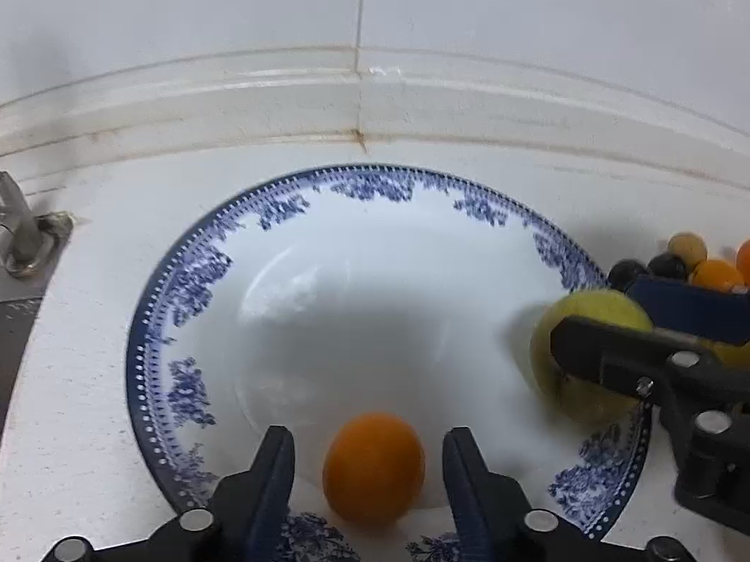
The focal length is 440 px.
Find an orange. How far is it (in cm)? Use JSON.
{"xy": [375, 459], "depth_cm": 11.7}
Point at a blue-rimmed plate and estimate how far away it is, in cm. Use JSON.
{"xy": [331, 294], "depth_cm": 19.0}
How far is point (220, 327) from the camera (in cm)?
17.1
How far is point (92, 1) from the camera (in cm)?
17.7
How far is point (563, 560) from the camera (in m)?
0.06
